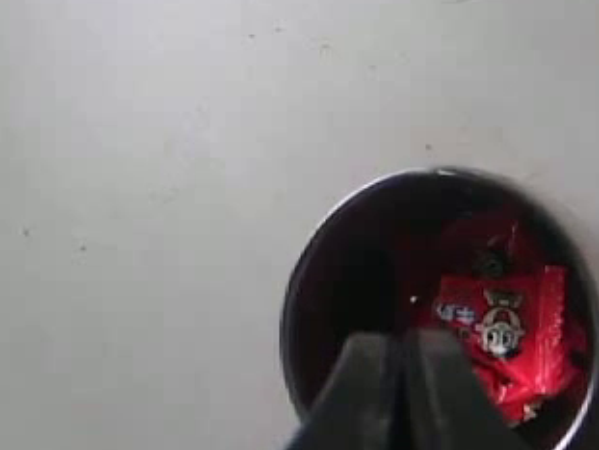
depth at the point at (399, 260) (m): 0.236
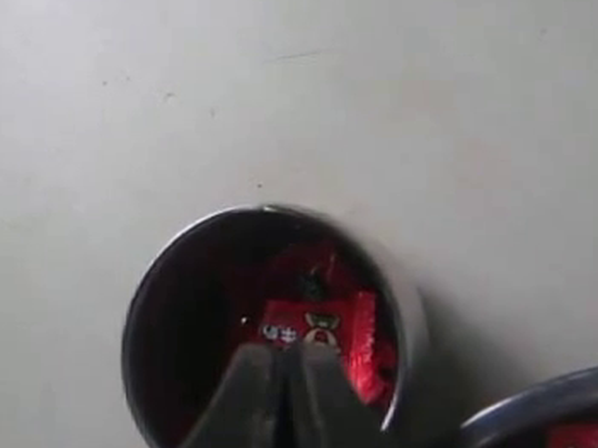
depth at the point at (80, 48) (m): 0.291
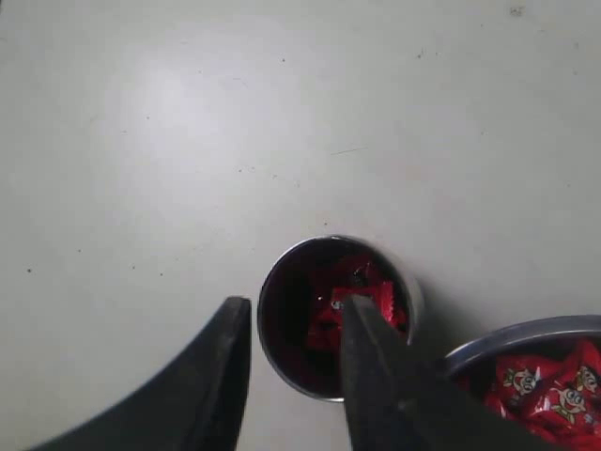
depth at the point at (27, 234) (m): 0.333
